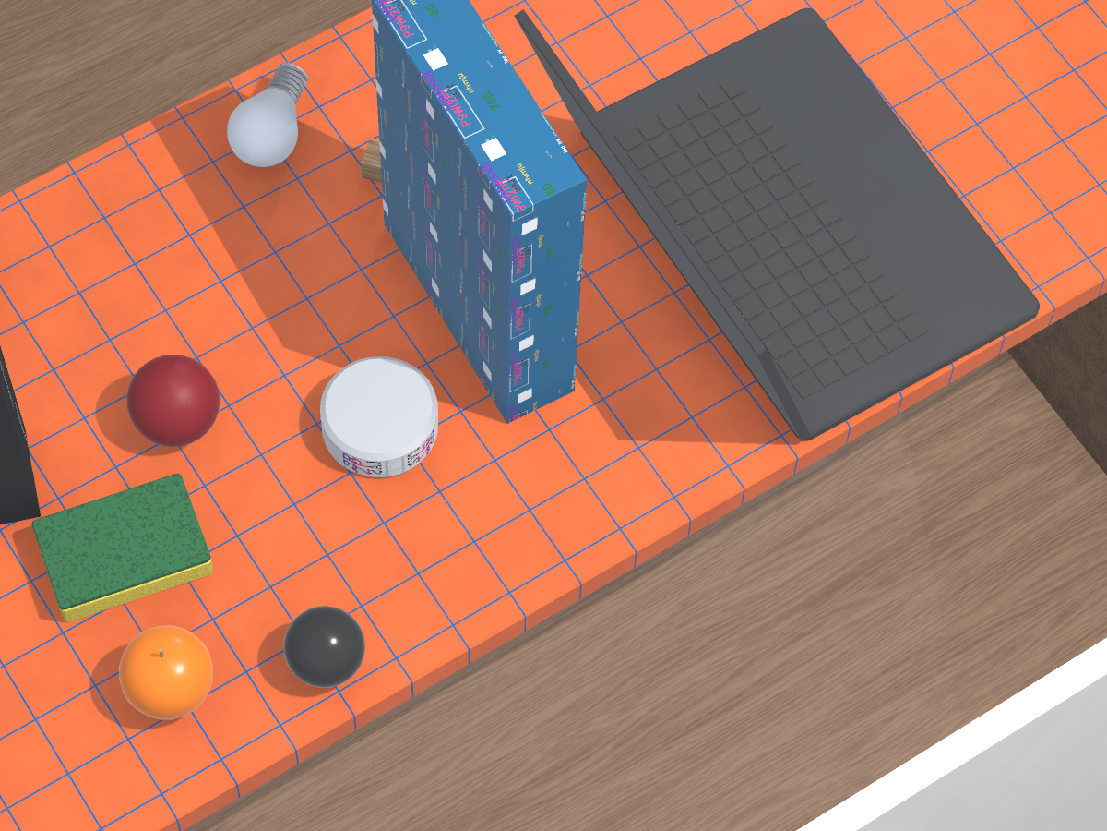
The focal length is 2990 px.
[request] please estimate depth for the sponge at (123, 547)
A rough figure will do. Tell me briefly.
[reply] Maybe 7 ft.
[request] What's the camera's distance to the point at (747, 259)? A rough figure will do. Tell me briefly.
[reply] Roughly 7 ft from the viewpoint.
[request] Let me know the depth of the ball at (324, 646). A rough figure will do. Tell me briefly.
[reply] The camera is 7 ft from the ball at (324, 646).
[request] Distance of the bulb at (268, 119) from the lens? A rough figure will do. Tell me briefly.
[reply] Somewhere near 7 ft.
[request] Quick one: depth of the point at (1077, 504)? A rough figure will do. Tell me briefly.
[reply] About 10 ft.
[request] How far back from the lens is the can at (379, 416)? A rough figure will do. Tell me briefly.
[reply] Approximately 7 ft.
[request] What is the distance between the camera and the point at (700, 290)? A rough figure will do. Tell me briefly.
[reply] 7 ft.
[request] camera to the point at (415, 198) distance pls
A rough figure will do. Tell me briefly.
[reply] About 7 ft from the camera.
